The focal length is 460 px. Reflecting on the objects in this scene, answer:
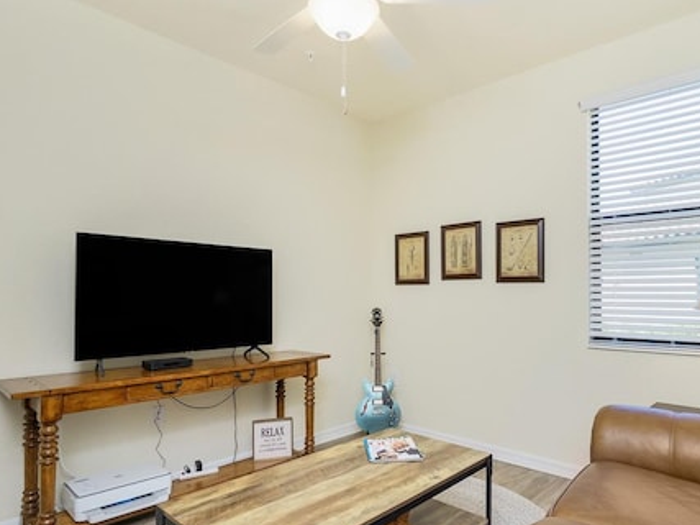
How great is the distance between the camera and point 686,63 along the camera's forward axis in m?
2.52

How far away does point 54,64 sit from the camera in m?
2.69

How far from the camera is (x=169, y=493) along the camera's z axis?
2.56 meters

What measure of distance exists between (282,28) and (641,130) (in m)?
2.13

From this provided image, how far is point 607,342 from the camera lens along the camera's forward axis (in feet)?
8.90

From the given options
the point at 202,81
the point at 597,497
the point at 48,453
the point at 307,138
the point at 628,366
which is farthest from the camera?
the point at 307,138

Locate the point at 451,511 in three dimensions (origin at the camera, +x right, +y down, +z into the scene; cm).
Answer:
(49, 120, 211)

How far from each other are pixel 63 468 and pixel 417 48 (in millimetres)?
3152

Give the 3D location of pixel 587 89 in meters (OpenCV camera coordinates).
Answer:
(1.52, -1.10, 2.90)

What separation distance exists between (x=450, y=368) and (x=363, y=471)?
1843 mm

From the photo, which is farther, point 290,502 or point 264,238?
point 264,238

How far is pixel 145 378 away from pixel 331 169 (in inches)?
89.1

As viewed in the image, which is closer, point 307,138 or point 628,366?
point 628,366

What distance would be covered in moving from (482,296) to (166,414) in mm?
2275

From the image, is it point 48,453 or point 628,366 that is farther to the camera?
point 628,366

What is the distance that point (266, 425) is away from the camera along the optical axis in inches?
123

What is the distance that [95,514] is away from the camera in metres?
2.28

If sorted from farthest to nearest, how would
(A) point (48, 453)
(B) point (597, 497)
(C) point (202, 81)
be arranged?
(C) point (202, 81)
(A) point (48, 453)
(B) point (597, 497)

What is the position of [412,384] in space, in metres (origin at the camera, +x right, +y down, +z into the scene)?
(0.54, 1.03, 3.79)

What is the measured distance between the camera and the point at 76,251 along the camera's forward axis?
251 centimetres

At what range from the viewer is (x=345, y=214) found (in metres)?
4.06

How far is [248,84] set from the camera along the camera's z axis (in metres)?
3.46

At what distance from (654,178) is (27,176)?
3437 millimetres
